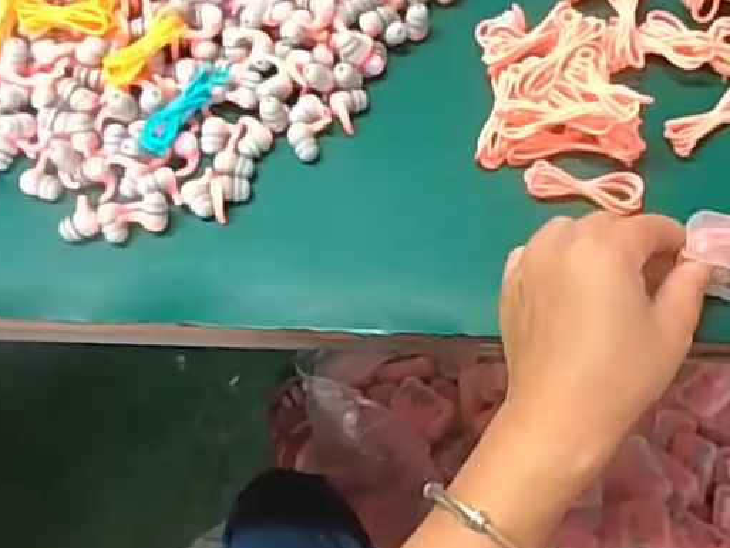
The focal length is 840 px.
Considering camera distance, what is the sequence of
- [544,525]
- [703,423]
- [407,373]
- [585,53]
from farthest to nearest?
[407,373]
[703,423]
[585,53]
[544,525]

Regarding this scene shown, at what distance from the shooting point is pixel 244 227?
0.433 metres

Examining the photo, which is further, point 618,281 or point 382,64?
point 382,64

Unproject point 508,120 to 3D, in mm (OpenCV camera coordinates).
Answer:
(72, -77, 422)

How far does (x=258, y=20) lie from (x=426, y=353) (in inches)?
16.49

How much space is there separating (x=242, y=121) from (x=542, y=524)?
25.2 centimetres

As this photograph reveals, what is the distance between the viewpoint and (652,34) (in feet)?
1.448

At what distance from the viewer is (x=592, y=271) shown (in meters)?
0.330

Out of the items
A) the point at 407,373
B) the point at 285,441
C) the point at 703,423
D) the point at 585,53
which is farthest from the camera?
the point at 285,441

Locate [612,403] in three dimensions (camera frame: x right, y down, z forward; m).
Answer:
(0.095, 0.050, 0.319)

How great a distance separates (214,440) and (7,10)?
31.18 inches

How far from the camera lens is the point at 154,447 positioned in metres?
1.141

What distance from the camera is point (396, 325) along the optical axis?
400mm

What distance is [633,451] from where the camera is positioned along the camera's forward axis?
67.0 centimetres

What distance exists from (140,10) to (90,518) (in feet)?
2.722

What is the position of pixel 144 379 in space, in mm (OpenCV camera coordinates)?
(-298, 143, 1154)

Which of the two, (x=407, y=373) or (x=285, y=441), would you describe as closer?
(x=407, y=373)

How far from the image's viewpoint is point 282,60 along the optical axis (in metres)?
0.445

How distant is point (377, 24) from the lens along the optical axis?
0.452 meters

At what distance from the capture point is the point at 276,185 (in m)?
0.441

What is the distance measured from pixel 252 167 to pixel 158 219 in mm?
54

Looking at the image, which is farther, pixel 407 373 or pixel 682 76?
pixel 407 373

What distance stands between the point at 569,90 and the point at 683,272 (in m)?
0.116
